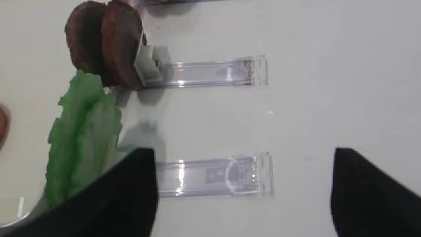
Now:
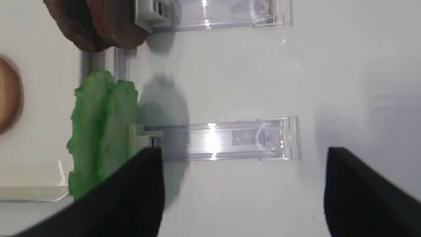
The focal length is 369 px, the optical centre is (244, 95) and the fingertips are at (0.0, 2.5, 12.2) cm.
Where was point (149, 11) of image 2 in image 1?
[147, 58]
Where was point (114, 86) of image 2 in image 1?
[97, 99]
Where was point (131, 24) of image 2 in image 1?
[131, 63]
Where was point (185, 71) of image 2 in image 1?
[169, 119]
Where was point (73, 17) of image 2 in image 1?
[85, 47]
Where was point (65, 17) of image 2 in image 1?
[79, 44]
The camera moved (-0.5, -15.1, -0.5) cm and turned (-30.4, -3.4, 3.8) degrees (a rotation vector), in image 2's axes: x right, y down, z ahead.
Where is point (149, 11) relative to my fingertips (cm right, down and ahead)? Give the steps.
In image 1: (147, 58)
Lens distortion: small
Without the rotation = (147, 58) rotated by (30.4, 3.4, -3.8) degrees = (142, -163)
Shift in y = -163 - 11 = -174 px
Pixels from centre = -163 - 95 = -258 px
Depth = (focal length * move down - pixels from centre * move ahead) / shift = (369 * (-15.1) - (-258) * (-0.5)) / (-174) = (-5571.9 - 129) / (-174) = -5700.9 / (-174) = 32.8 cm
Right of the camera = (x - centre x) * depth / focal length = (149 - 244) * 32.8 / 369 = -8.4 cm
Down from the camera = (y - centre y) * depth / focal length = (11 - 95) * 32.8 / 369 = -7.5 cm
From the fingertips = (right, down, depth) - fingertips = (-8.4, -7.5, 32.8) - (0.0, 2.5, 12.2) = (-8.4, -10.0, 20.6) cm
Between the fingers? no
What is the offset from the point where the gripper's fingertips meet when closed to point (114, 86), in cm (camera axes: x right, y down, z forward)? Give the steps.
In image 1: (97, 99)
Lens distortion: small
Without the rotation = (97, 99) rotated by (30.4, 3.4, -3.8) degrees = (97, -102)
Shift in y = -102 - 86 = -188 px
Pixels from centre = -102 - 95 = -197 px
Depth = (focal length * move down - pixels from centre * move ahead) / shift = (369 * (-15.1) - (-197) * (-0.5)) / (-188) = (-5571.9 - 98.5) / (-188) = -5670.4 / (-188) = 30.2 cm
Right of the camera = (x - centre x) * depth / focal length = (114 - 244) * 30.2 / 369 = -10.6 cm
Down from the camera = (y - centre y) * depth / focal length = (86 - 95) * 30.2 / 369 = -0.7 cm
From the fingertips = (right, down, depth) - fingertips = (-10.6, -0.7, 30.2) - (0.0, 2.5, 12.2) = (-10.6, -3.2, 18.0) cm
Between the fingers? no
